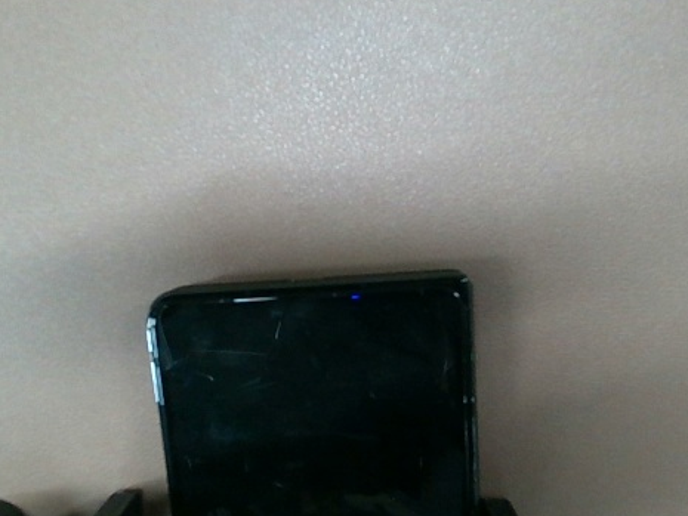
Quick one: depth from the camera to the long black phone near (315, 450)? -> 12.0cm
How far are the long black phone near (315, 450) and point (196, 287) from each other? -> 4.4cm
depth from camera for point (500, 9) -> 12.4cm
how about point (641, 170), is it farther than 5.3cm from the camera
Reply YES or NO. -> YES
